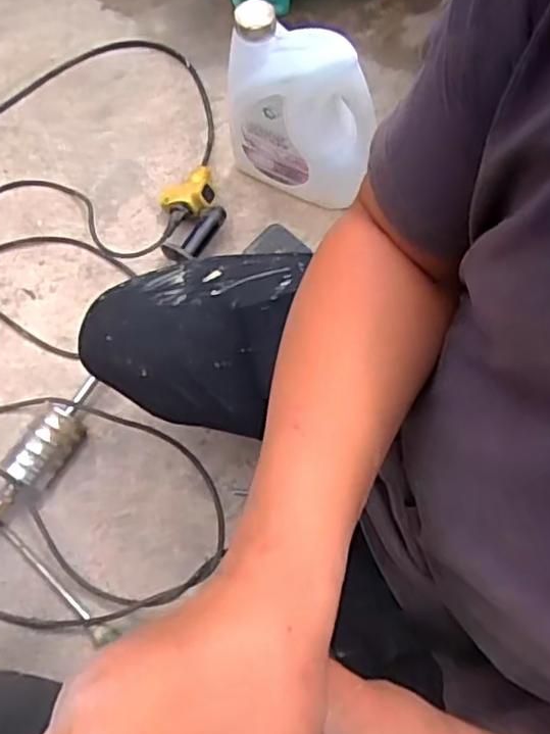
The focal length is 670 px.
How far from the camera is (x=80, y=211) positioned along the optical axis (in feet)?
3.558

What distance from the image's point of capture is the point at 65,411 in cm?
91.1

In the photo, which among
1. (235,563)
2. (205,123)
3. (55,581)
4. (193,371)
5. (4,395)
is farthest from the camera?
(205,123)

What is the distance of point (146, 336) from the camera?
0.682 meters

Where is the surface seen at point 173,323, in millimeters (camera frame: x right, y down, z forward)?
(-101, -46, 669)

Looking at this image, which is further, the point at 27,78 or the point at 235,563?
the point at 27,78

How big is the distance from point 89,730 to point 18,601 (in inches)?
28.81

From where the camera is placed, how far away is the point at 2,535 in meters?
0.920

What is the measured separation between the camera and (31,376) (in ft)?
3.273

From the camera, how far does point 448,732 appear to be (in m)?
0.322

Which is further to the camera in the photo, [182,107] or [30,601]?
[182,107]

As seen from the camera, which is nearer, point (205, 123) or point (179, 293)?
point (179, 293)

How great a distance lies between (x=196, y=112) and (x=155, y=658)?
1057 millimetres

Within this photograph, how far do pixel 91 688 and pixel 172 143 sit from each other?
1.023 m

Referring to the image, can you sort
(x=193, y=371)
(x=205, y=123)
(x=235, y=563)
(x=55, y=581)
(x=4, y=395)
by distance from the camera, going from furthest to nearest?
1. (x=205, y=123)
2. (x=4, y=395)
3. (x=55, y=581)
4. (x=193, y=371)
5. (x=235, y=563)

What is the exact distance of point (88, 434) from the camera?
94.8 cm

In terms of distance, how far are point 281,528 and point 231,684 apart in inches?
2.55

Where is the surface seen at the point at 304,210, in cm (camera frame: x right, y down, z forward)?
(4.9, -26.0, 107.8)

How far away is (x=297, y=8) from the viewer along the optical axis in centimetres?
118.9

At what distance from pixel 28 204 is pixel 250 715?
1.029 m

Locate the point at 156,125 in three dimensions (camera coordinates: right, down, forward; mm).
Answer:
(-213, -436, 1160)

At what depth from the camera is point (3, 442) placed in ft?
3.134

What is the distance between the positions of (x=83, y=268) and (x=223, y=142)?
0.319 metres
